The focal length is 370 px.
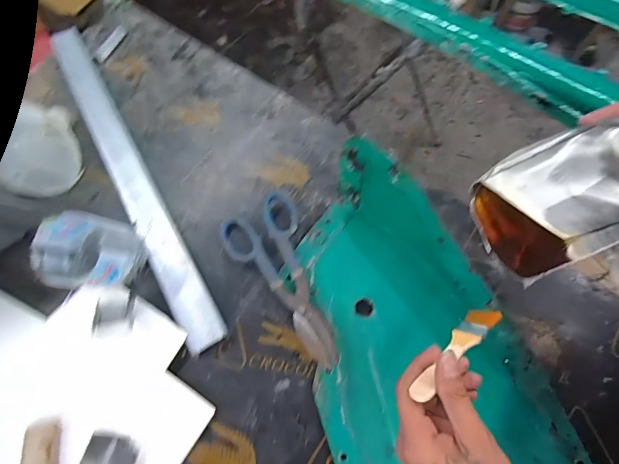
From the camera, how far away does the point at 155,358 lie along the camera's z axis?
0.460 metres

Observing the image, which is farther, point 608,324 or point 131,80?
point 131,80

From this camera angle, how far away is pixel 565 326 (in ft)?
1.496

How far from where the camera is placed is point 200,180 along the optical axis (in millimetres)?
576

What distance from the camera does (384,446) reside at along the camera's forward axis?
0.418m

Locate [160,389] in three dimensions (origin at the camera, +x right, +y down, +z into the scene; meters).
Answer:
(-0.183, 0.193, 0.446)

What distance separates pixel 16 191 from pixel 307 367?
528 millimetres

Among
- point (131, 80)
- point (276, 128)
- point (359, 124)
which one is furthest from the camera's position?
point (359, 124)

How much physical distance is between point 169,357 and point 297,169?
1.068 feet

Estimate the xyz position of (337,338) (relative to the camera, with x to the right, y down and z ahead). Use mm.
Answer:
(35, 132, 455)

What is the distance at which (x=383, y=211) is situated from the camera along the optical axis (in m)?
0.520

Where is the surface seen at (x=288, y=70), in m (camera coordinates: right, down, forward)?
(-0.109, -0.855, 1.927)

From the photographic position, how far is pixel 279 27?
6.860 feet

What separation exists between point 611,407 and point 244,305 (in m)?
0.450

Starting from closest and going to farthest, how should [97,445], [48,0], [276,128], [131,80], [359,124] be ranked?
[97,445], [276,128], [131,80], [359,124], [48,0]

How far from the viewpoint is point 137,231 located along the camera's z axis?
20.91 inches

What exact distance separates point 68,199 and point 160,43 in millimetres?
361

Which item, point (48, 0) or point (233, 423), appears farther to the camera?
point (48, 0)

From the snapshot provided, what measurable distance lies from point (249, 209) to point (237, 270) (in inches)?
3.68

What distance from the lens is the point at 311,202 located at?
557 millimetres

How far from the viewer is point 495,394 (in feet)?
1.390

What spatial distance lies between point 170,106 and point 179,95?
0.028 m

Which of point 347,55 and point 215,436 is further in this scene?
point 347,55
